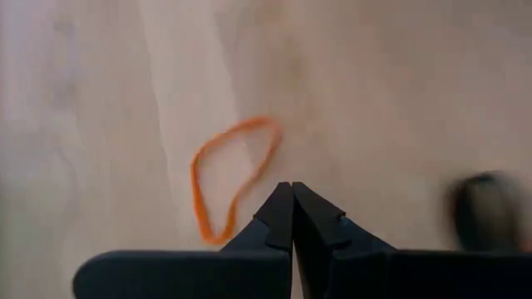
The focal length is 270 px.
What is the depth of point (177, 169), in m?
0.15
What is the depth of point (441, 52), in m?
0.16
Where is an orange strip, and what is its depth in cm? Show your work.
Location: (259, 121)
Edges: (198, 223), (253, 118)
Size in the image = sqrt((253 - 198)^2 + (223 - 118)^2) = 119 px
Physical size ≈ 6.5 cm
Distance = focal length * physical size / size in the image = 270 * 6.5 / 119 = 14.7 cm
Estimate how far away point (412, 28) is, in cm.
16.8
